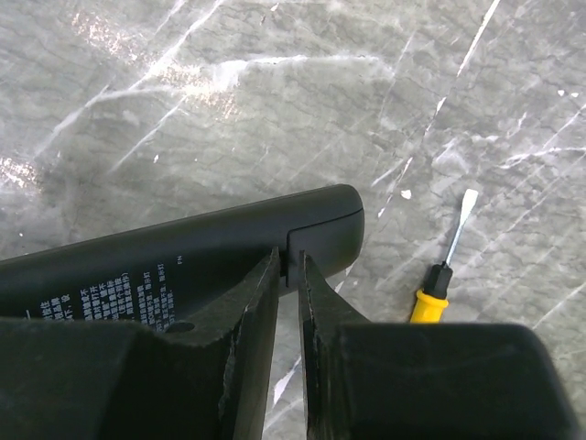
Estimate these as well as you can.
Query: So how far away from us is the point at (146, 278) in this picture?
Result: It's roughly 12.1 centimeters from the lens.
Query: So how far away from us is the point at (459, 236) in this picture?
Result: It's roughly 22.6 centimeters from the lens.
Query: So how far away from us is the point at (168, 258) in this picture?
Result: It's roughly 12.7 centimeters from the lens.
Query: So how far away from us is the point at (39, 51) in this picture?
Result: It's roughly 16.9 centimeters from the lens.
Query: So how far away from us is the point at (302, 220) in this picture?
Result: It's roughly 16.3 centimeters from the lens.
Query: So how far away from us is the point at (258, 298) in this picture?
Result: It's roughly 9.8 centimeters from the lens.
